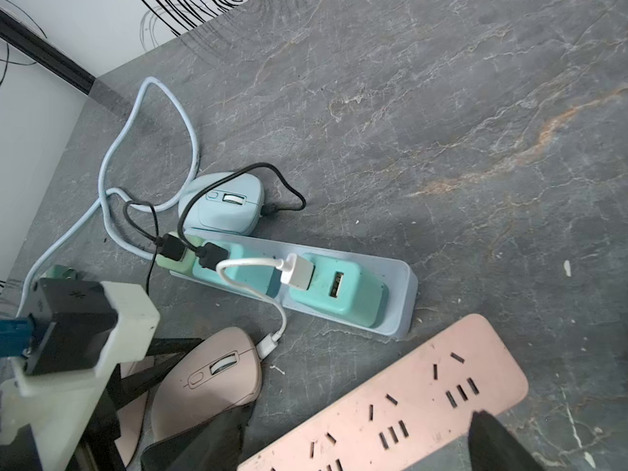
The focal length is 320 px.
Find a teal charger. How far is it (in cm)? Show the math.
Location: (343, 293)
Edge pixels: (330, 315), (347, 260)
Size in pixels = √((347 − 330)² + (315 − 260)²) = 58 px
Real size ≈ 2.7 cm
Distance from the camera = focal length × real size / size in pixels = 320 × 2.7 / 58 = 14.9 cm
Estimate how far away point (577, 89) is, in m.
0.217
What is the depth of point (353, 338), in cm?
22.9
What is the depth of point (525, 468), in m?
0.070
